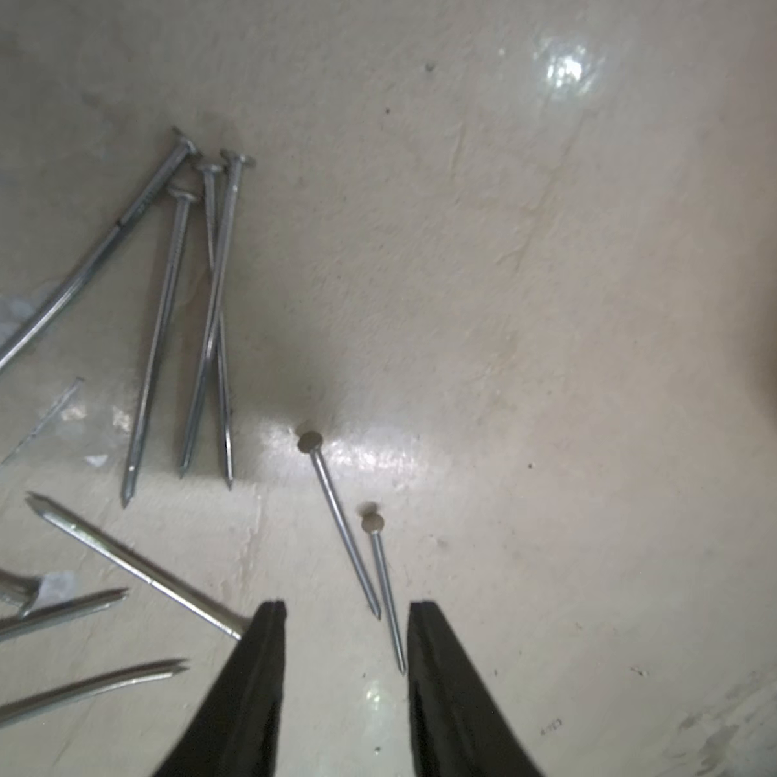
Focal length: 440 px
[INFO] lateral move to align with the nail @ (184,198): Left 3.6 centimetres.
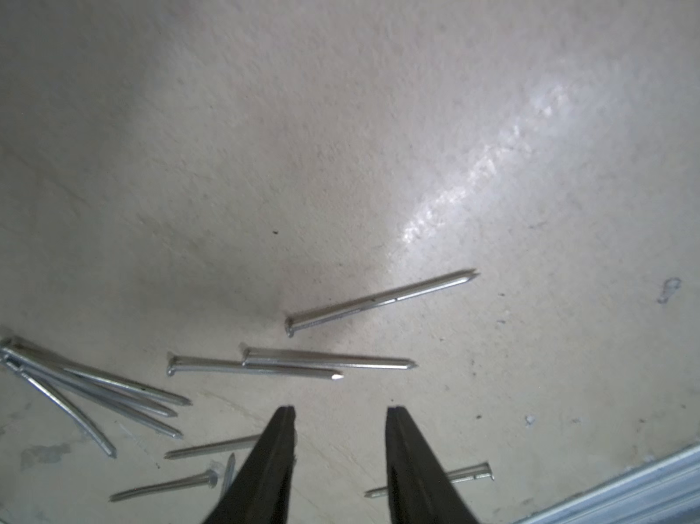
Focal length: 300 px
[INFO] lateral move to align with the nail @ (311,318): Left 1.4 centimetres.
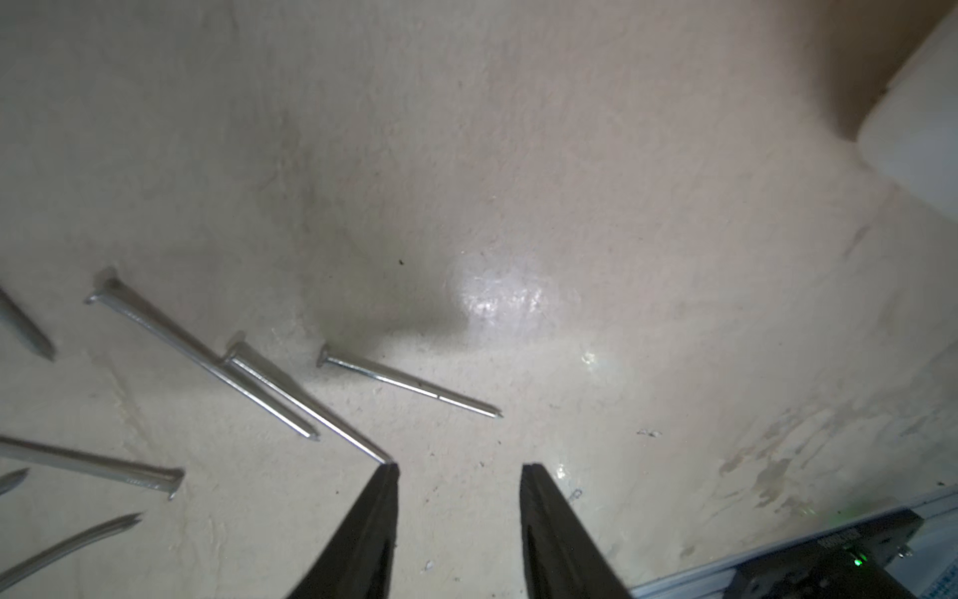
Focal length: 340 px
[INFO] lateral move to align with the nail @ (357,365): Left 3.7 centimetres.
